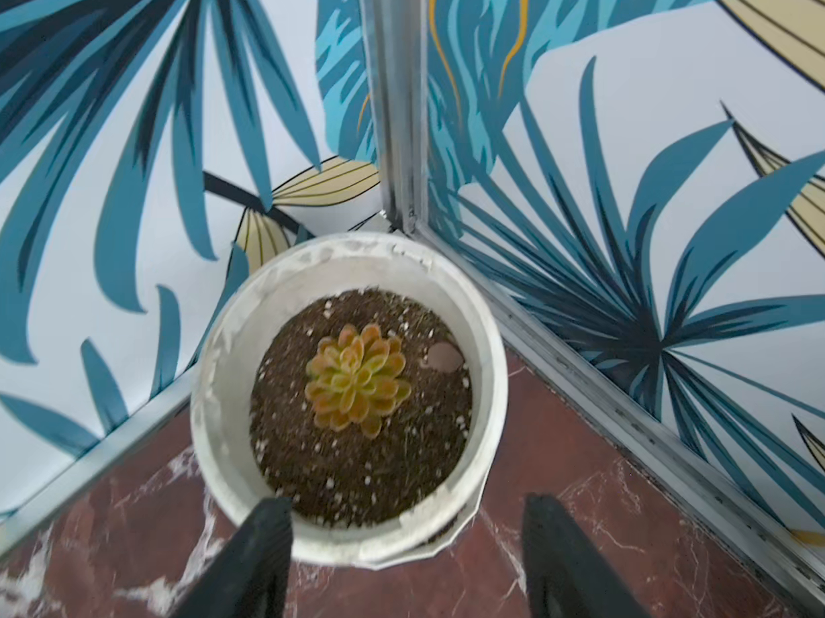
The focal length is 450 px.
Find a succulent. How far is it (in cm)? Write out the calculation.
Position in the image: (358, 390)
Edge pixels: (307, 366), (411, 389)
Size in the image = sqrt((411 - 307)^2 + (389 - 366)^2) = 107 px
Physical size: about 6.5 cm
Depth = focal length * physical size / size in the image = 450 * 6.5 / 107 = 27.3 cm
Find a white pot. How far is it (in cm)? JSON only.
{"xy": [344, 262], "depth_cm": 29.7}
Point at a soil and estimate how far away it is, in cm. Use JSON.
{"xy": [354, 480], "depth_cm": 26.0}
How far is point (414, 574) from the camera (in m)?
0.316
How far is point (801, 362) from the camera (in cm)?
26.1
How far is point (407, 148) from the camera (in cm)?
41.8
